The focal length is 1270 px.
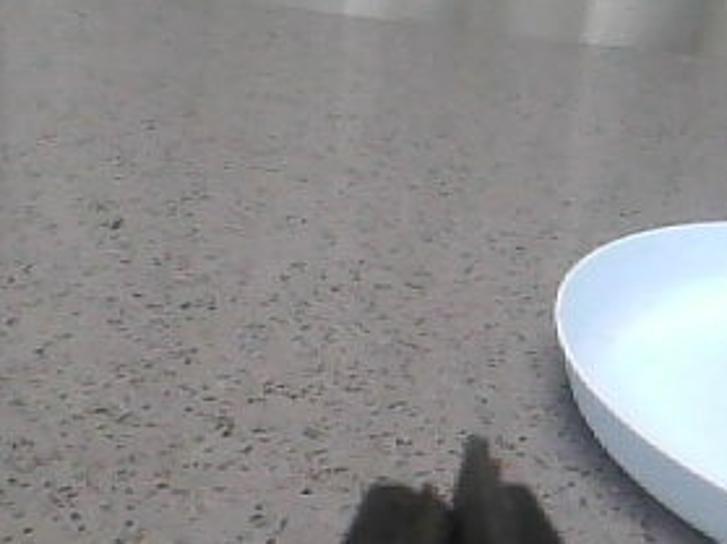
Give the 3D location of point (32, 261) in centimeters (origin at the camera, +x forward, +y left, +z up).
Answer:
(36.8, 9.2, 0.3)

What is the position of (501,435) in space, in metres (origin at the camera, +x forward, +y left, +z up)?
(0.302, -0.033, -0.039)

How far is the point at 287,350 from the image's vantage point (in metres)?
0.332

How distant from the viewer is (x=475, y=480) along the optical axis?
0.119 metres

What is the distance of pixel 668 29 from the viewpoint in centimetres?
70.0

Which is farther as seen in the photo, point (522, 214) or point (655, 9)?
point (655, 9)

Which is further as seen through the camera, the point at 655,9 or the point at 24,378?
the point at 655,9

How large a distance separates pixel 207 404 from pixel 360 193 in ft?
0.520

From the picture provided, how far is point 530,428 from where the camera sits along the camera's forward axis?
306mm

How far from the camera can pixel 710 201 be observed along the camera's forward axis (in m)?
0.479

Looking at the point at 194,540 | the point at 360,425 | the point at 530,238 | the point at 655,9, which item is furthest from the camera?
the point at 655,9

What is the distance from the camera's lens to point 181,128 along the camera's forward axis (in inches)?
19.31

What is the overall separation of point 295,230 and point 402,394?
105mm

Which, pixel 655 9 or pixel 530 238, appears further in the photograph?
pixel 655 9

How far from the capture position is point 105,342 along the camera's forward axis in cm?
32.6

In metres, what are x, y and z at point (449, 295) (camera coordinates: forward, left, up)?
(0.373, -0.025, -0.007)

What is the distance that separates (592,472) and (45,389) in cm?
12.8

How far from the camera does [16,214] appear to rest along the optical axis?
398 millimetres

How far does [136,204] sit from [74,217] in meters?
0.022

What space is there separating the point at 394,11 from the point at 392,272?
0.342 meters

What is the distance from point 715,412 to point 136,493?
14.8cm

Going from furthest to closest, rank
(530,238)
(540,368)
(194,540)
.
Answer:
(530,238), (540,368), (194,540)

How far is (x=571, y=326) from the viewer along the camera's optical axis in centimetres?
32.9
